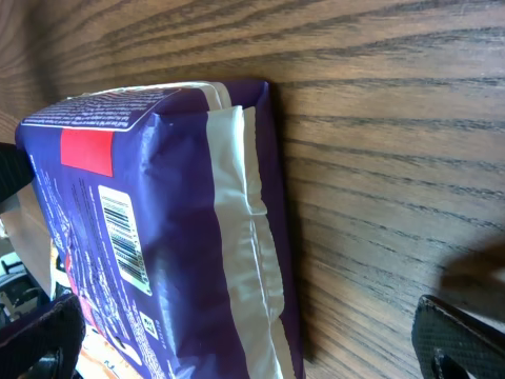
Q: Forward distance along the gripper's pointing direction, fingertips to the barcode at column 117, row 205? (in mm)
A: 16 mm
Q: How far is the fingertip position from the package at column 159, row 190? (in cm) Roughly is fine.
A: 4 cm
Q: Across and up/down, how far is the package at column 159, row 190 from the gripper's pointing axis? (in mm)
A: 22 mm to the left, 34 mm up
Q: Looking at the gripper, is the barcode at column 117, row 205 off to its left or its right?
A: Left
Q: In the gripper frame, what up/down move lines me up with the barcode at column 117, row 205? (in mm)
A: 25 mm up
